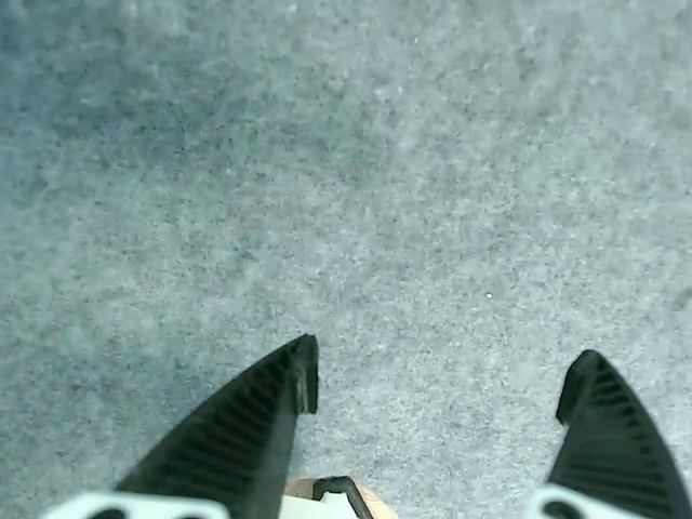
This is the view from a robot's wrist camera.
Prompt: Tell me the distance from the viewpoint to the point at (300, 111). Answer in millimeters.
Response: About 179 millimetres.

Prompt: Tell me the distance from the viewpoint to the point at (669, 88). Answer in millimeters.
Response: About 184 millimetres.

Prompt: Tell me the distance from the viewpoint to the point at (251, 198). Answer in millimeters.
Response: About 186 millimetres.

Prompt: Tell me the distance from the viewpoint to the point at (496, 160). Answer in millimeters.
Response: About 188 millimetres.

Prompt: Tell me the distance from the viewpoint to the point at (254, 183). Answer in millimeters.
Response: About 184 millimetres.

Prompt: Tell me the distance from the viewpoint to the point at (369, 233). Answer in millimeters.
Response: About 192 millimetres.

Prompt: How far away does the point at (591, 492) sit from the point where this was shot? Answer in millimeters.
Response: About 78 millimetres.

Prompt: Report the point-to-point distance between the point at (251, 198) and the point at (669, 88). Answer in millimeters.
Response: About 163 millimetres.

